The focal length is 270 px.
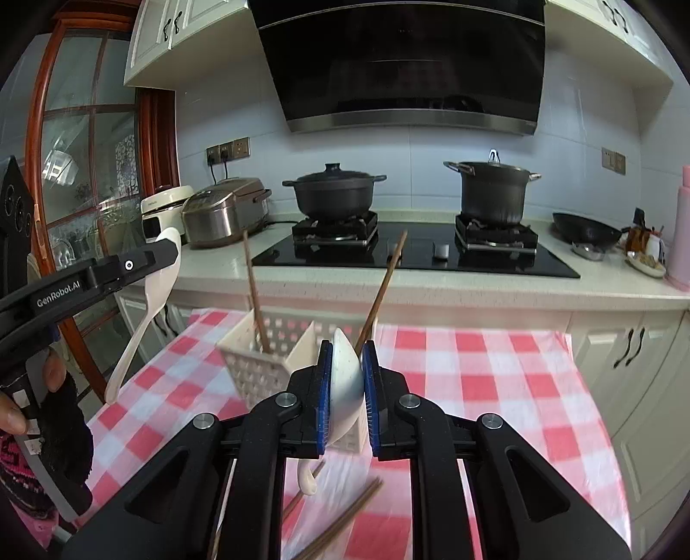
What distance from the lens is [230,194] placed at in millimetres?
765

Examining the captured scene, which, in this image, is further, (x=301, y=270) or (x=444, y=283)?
(x=301, y=270)

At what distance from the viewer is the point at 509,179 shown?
532mm

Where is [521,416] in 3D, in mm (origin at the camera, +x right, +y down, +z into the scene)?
(239, 180, 273)

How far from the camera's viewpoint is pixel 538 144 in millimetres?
725

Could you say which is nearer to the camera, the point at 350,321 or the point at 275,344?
the point at 350,321

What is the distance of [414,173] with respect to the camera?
91.4cm

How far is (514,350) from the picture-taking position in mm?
403

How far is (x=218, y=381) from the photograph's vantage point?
1.273ft

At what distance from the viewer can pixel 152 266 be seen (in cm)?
13.8

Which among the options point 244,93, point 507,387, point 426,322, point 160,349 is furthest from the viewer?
point 244,93

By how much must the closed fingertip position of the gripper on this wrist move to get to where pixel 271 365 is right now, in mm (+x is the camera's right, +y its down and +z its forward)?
(-69, 37, 98)

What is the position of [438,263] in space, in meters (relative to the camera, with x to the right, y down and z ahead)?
(0.193, -0.046, 0.536)

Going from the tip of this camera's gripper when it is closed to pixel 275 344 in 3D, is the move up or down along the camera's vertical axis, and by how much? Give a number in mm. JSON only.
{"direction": "down", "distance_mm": 38}

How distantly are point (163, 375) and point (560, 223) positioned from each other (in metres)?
1.21

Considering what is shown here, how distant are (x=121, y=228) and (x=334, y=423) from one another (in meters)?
1.65

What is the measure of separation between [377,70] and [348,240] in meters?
0.56

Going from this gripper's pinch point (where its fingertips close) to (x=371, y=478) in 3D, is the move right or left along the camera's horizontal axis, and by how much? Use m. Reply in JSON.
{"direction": "right", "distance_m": 0.027}

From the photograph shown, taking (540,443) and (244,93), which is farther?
(244,93)

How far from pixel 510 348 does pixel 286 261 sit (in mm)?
510

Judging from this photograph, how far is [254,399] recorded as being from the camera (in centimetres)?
26.5

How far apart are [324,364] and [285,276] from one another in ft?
1.49

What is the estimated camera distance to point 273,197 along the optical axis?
1082mm

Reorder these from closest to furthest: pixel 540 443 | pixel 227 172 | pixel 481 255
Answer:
1. pixel 540 443
2. pixel 481 255
3. pixel 227 172

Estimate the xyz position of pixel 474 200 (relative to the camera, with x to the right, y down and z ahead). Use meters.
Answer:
(0.332, -0.222, 0.613)

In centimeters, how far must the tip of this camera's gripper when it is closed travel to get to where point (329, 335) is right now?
16.3

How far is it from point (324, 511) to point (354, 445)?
0.282ft
